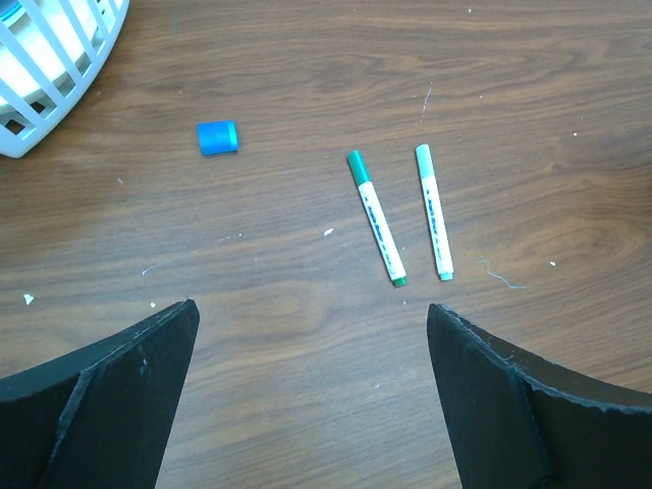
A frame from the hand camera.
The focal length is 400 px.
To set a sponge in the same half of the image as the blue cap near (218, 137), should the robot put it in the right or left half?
left
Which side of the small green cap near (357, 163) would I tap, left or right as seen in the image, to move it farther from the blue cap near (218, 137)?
left
